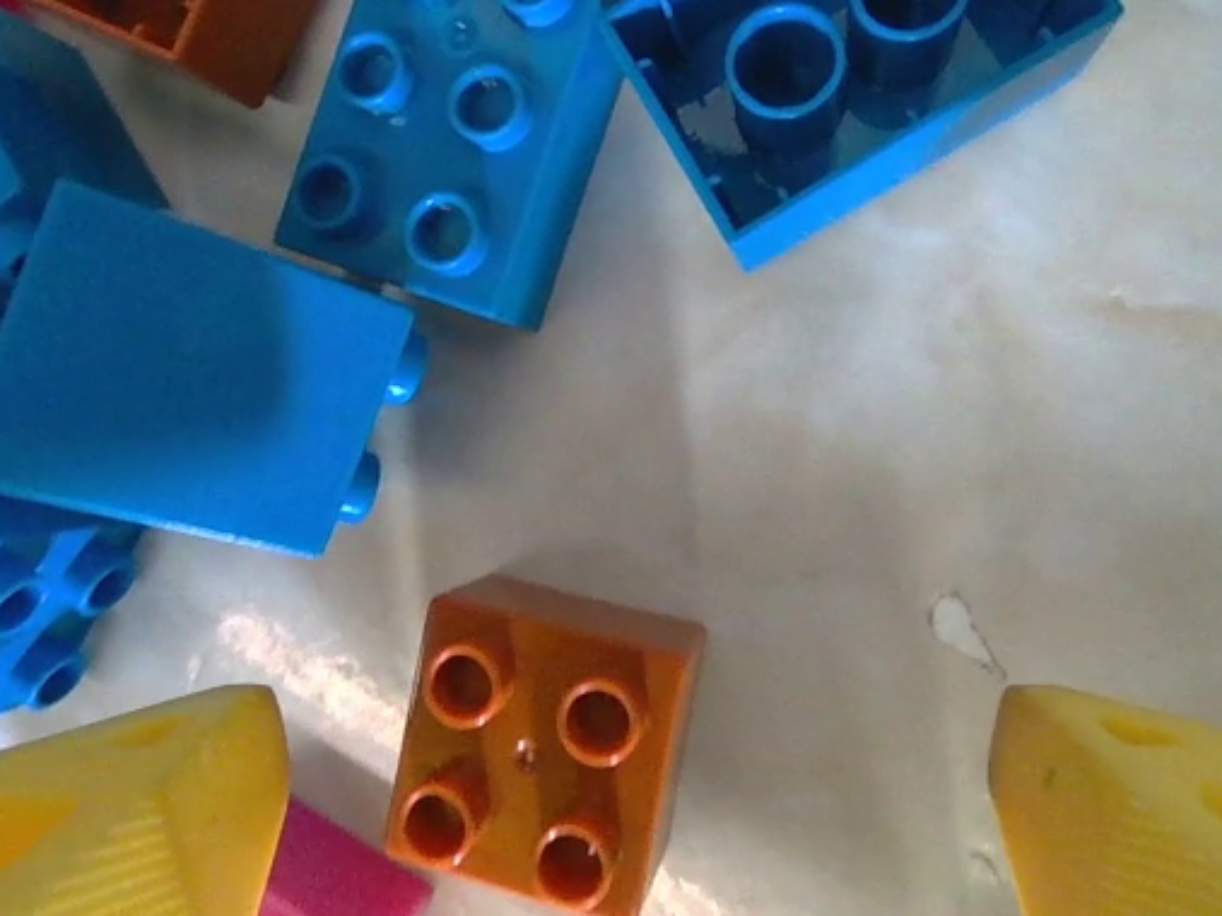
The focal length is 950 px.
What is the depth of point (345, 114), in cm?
11.8
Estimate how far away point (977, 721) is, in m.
0.12
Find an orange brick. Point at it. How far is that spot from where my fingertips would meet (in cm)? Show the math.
Where the fingertips would meet: at (640, 734), depth ≈ 9.3 cm
Orange brick: at (550, 750), depth ≈ 10.8 cm
Ahead = object depth - fingertip depth = 10.8 - 9.3 = 1.5 cm
Right of the fingertips ≈ -1.0 cm
Down from the fingertips ≈ 0.7 cm
Distance = √(ahead² + right² + down²) = √(1.5² + (-1.0)² + 0.7²) = 1.9 cm
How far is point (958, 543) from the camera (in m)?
0.12
